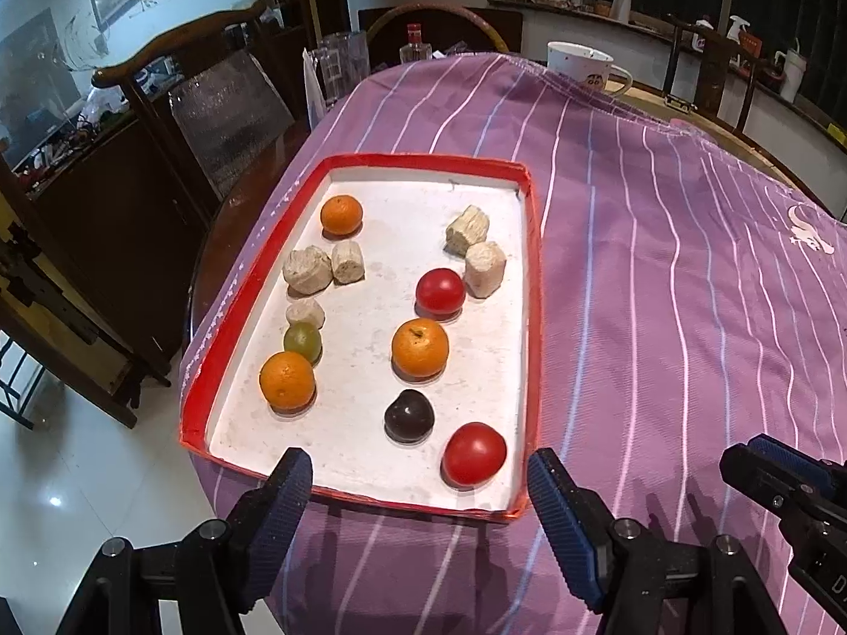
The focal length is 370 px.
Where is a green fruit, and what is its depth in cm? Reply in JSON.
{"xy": [302, 339], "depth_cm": 22.8}
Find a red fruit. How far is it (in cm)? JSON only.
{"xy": [474, 456], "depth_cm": 18.0}
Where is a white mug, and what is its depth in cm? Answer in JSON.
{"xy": [588, 66], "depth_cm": 36.8}
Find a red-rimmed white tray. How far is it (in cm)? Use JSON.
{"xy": [410, 197], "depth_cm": 32.8}
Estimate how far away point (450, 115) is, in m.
0.375
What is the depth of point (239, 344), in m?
0.247
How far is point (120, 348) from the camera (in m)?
0.960
